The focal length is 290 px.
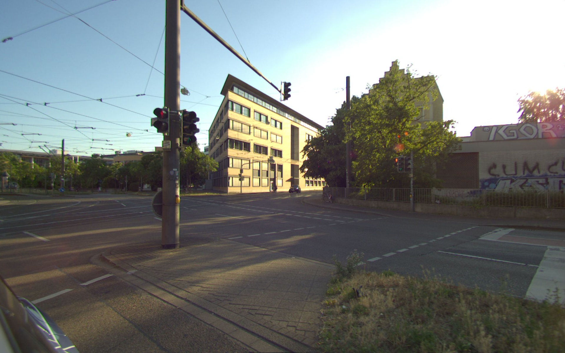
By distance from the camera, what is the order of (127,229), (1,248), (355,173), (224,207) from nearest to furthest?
(1,248) → (127,229) → (224,207) → (355,173)

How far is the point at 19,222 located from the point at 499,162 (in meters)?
31.4

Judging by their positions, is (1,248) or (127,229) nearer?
(1,248)

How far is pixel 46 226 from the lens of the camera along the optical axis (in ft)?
40.5

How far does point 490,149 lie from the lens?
23476mm

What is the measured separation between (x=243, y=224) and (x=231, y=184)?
143 feet

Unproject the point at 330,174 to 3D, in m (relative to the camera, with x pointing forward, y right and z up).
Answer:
(27.48, 4.94, 0.05)

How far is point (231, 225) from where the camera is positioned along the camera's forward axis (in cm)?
1214

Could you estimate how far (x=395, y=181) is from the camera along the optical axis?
61.9 feet

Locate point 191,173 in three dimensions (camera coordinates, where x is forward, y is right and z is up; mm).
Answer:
(58170, -17238, 283)

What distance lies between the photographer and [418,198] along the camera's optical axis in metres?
17.5

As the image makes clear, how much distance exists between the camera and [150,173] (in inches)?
2627

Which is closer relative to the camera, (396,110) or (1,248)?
(1,248)

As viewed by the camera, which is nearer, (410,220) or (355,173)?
(410,220)

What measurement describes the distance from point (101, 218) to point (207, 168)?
1331 inches

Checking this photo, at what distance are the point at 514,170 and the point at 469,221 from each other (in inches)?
508

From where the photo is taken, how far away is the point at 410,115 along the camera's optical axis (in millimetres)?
18335

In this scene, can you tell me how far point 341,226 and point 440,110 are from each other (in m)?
48.6

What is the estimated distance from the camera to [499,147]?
2327 cm

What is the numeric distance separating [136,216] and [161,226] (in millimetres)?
5641

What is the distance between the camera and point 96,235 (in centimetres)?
951

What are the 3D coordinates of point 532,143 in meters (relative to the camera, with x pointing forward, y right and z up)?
(22.35, 19.38, 2.37)

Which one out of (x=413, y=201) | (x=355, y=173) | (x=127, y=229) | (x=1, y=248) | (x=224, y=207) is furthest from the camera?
(x=355, y=173)
